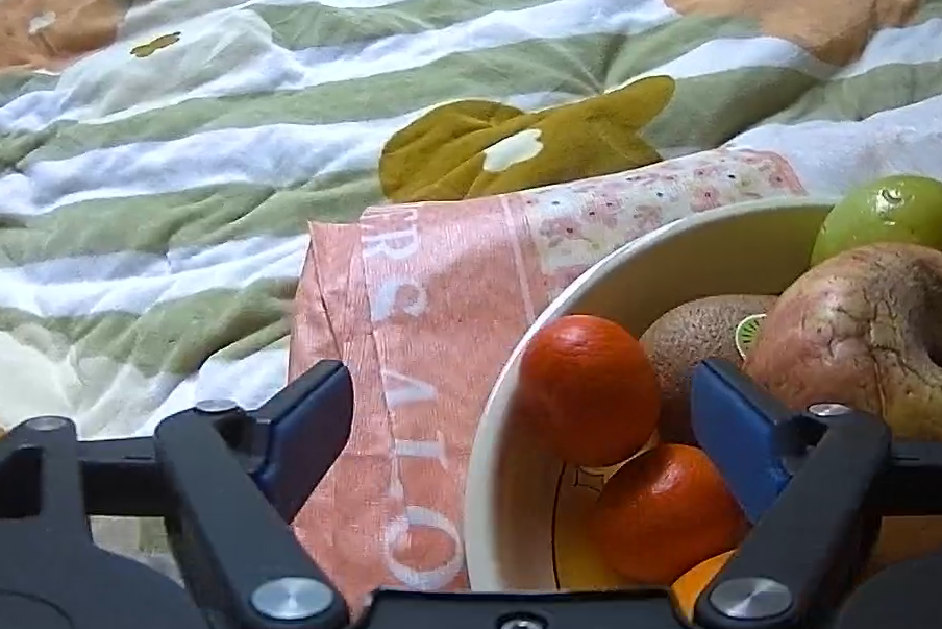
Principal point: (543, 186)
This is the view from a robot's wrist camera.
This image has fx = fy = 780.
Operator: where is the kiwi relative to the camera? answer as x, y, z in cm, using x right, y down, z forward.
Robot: [4.6, 3.5, 19.9]
